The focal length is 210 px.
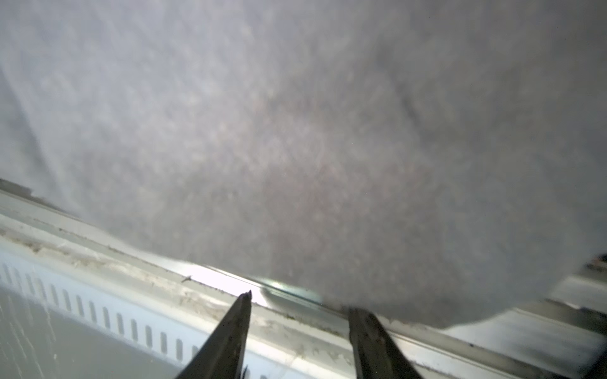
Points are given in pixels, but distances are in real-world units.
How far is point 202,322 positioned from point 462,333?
0.12 metres

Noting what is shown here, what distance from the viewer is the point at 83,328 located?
147 mm

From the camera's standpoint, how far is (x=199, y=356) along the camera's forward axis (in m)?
0.06

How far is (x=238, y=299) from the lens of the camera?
0.09m

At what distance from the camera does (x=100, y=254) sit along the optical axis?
121 mm

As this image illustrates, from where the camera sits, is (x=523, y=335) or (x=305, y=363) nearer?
(x=523, y=335)

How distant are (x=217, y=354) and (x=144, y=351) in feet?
0.40

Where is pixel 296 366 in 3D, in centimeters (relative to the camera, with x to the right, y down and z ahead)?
(-0.2, 8.6, 10.9)

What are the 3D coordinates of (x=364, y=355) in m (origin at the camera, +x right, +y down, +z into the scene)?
(0.023, 0.057, 0.077)

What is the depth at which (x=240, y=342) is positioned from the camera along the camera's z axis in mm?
79

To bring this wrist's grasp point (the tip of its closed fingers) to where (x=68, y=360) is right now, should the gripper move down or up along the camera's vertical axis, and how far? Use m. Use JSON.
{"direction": "down", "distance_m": 0.075}

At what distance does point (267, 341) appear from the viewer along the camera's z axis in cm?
10.9

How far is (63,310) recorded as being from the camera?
14.6 centimetres

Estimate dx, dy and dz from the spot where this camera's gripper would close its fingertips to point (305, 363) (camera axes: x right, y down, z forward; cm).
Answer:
(0.4, 3.3, 1.3)

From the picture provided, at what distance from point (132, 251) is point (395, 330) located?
135mm

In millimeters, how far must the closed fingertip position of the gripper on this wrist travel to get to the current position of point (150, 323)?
99

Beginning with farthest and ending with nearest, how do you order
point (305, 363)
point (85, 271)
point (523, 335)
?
point (85, 271) → point (305, 363) → point (523, 335)

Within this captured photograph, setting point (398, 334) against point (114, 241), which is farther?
point (114, 241)

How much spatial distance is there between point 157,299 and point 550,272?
174mm

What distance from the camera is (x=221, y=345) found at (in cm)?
6.5

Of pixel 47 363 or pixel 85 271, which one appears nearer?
pixel 85 271

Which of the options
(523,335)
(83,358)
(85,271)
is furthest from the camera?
(83,358)

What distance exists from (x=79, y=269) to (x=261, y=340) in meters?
0.12

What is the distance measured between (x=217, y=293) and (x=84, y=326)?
121 mm

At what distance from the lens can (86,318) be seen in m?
0.14

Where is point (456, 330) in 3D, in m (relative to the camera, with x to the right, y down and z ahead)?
(0.064, 0.055, 0.087)

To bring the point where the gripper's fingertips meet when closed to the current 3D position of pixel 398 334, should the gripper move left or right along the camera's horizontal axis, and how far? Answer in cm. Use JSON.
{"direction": "right", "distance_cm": 4.3}
